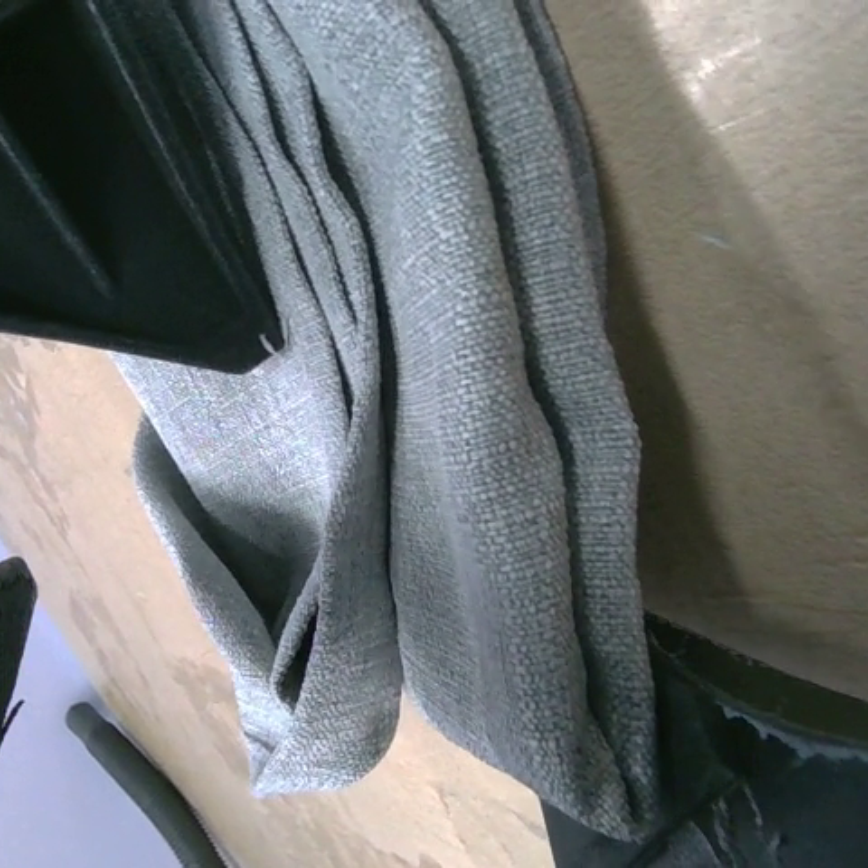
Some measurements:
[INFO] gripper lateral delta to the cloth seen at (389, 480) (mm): 20 to the right
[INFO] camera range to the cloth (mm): 136
